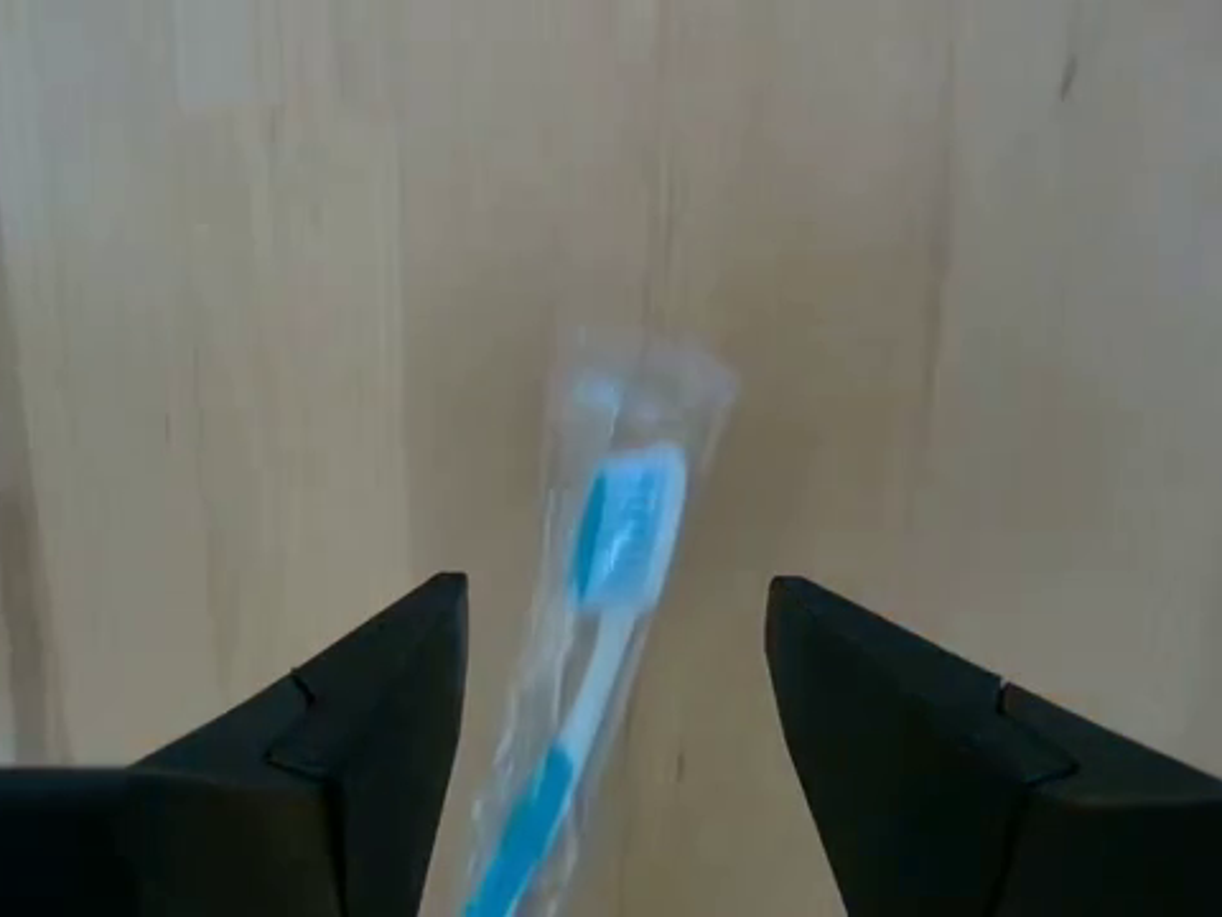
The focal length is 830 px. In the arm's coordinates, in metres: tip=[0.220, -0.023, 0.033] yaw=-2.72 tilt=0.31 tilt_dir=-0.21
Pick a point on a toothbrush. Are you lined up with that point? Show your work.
Toothbrush: pixel (637, 492)
Spot straight below the gripper: (651, 542)
Gap right in the picture ≈ -0.003 m
Gap up in the picture ≈ 0.008 m
Picture right, in the arm's axes = (cos(yaw), sin(yaw)) = (cos(-2.72), sin(-2.72)) = (-0.912, -0.409)
Picture up, in the arm's axes = (-sin(yaw), cos(yaw)) = (0.409, -0.912)
Move = gap right × picture right + gap up × picture up = -0.003 × (-0.912, -0.409) + 0.008 × (0.409, -0.912) = (0.006, -0.006) m
New position = tip + move = (0.220, -0.023) + (0.006, -0.006) = (0.226, -0.029) m
Distance to move = √(0.006² + (-0.006)²) = 0.008 m
Lined up (within 0.02 m)? 0.008 < 0.02, so yes
